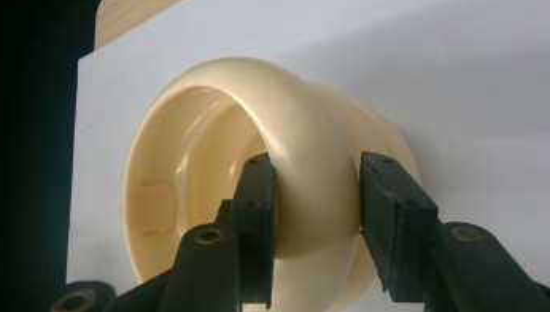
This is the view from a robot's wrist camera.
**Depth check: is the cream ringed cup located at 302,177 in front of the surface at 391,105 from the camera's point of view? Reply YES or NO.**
YES

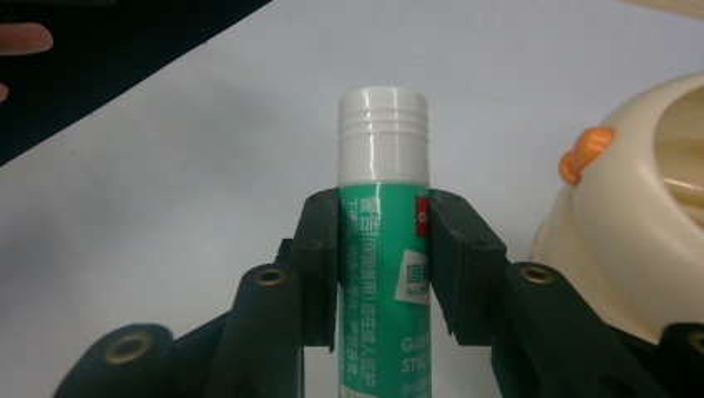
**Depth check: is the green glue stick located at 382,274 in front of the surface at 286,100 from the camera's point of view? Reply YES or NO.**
YES

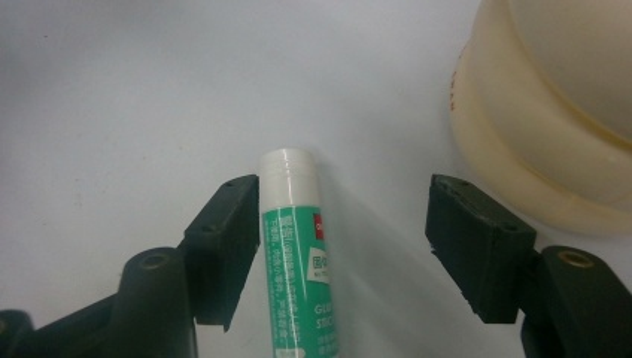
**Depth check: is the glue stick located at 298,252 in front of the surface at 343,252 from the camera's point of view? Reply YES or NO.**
YES

